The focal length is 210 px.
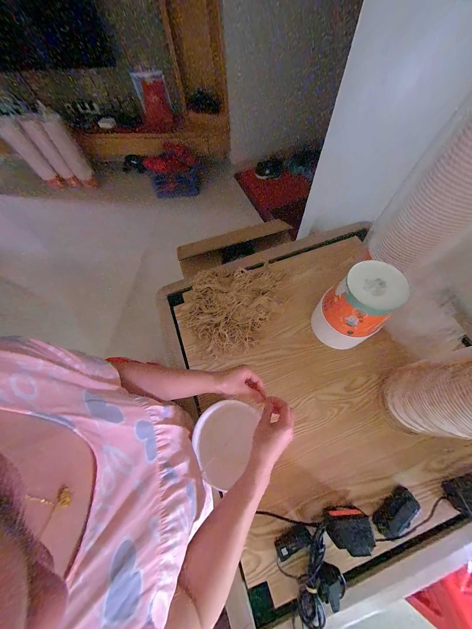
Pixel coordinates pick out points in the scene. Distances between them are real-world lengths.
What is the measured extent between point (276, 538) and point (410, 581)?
11.05 inches

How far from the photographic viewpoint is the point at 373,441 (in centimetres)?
54.1

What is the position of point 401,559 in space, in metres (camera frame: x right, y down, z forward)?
(0.359, 0.531, 0.458)

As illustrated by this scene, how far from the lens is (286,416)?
15.57 inches

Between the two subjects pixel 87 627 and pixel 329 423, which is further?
pixel 329 423

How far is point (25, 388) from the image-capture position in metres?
0.211

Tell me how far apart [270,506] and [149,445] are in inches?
15.03

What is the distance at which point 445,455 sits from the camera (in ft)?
1.717

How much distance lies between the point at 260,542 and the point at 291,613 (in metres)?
0.119

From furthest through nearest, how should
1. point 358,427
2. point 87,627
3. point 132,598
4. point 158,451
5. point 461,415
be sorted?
1. point 358,427
2. point 461,415
3. point 158,451
4. point 132,598
5. point 87,627

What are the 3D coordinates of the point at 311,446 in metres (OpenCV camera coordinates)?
(0.193, 0.338, 0.542)

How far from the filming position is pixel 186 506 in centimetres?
29.5

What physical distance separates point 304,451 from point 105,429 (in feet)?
1.588

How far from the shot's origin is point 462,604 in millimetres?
554

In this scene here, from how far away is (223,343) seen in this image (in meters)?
0.657

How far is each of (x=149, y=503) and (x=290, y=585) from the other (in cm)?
43.2

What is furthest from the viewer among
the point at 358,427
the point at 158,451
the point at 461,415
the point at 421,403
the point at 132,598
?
the point at 358,427

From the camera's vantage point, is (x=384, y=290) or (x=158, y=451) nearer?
(x=158, y=451)

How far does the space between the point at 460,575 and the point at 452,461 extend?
0.365m

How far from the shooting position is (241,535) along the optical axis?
1.050 ft

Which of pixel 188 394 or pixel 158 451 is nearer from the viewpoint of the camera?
pixel 158 451

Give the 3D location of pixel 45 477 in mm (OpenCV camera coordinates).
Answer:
(-174, 149, 193)

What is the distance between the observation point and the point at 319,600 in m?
0.414
